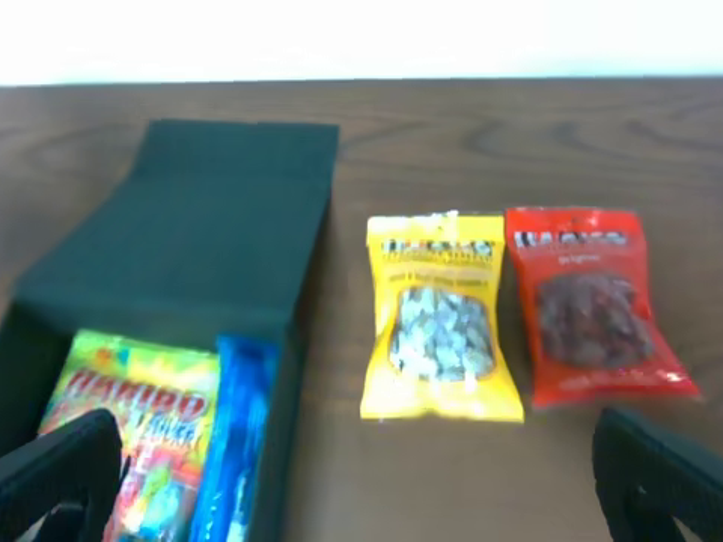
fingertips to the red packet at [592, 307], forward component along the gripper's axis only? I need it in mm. About 246 mm.
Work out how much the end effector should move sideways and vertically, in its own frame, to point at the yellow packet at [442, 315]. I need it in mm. Right 68 mm / down 113 mm.
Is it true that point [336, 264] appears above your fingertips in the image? Yes.
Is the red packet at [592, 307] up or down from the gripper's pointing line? Down.
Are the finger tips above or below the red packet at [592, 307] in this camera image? Below.
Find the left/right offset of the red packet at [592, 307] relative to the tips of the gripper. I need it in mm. Right 179 mm.
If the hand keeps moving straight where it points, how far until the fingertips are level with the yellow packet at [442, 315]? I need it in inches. About 9.8 in.
